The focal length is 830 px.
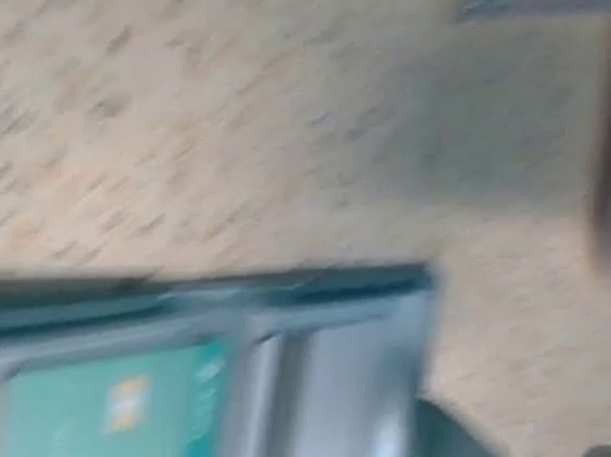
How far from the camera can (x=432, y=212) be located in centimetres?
24.0

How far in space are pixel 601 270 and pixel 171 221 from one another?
20.8cm

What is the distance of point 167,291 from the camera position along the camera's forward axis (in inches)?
7.11

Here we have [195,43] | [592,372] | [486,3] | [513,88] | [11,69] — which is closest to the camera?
[11,69]

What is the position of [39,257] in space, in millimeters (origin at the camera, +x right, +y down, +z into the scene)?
(-50, 6, 157)

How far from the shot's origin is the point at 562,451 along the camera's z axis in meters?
0.352

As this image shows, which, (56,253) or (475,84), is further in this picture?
(475,84)

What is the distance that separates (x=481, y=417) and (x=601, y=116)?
0.114 metres

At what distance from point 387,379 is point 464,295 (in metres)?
0.049

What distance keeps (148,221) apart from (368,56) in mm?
70

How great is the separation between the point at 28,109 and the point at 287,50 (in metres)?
0.062

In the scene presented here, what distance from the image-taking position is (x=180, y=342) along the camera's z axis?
0.172 meters

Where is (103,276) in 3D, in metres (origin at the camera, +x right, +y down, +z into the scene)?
(-0.041, 0.010, 0.168)

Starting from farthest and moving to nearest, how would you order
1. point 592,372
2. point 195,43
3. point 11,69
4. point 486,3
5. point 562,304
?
point 592,372 > point 562,304 > point 486,3 > point 195,43 > point 11,69

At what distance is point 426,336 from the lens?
239mm

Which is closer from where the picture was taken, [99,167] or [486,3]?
[99,167]

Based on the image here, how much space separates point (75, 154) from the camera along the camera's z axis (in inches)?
6.19

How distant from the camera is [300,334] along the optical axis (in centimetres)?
19.8

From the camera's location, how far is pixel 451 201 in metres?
0.246

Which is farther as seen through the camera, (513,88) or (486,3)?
(513,88)

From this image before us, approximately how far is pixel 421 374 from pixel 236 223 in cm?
8.5

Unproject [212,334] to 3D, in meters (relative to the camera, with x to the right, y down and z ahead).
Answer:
(-0.020, 0.023, 0.179)

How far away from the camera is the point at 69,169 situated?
0.157 m
